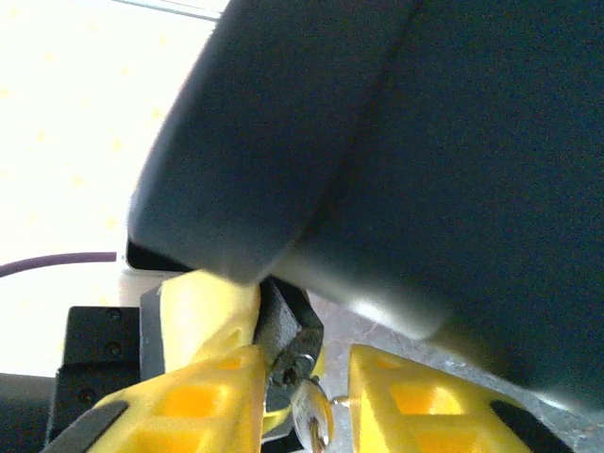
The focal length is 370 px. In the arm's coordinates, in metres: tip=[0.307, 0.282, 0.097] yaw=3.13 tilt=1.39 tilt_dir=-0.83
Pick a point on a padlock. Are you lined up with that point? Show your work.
Padlock: at (311, 413)
Spot straight below the gripper: (307, 362)
Gap right in the image ≈ 0.000 m
Gap up in the image ≈ -0.012 m
Image right, in the arm's axes = (cos(yaw), sin(yaw)) = (cos(3.13), sin(3.13)) = (-1.000, 0.012)
Image up, in the arm's axes = (-sin(yaw), cos(yaw)) = (-0.012, -1.000)
Move = gap right × image right + gap up × image up = 0.000 × (-1.000, 0.012) + (-0.012) × (-0.012, -1.000) = (0.000, 0.012) m
New position = tip + move = (0.307, 0.282) + (0.000, 0.012) = (0.307, 0.294) m
Distance to move = √(0.000² + 0.012²) = 0.012 m
Lined up (within 0.02 m)? 0.012 < 0.02, so yes
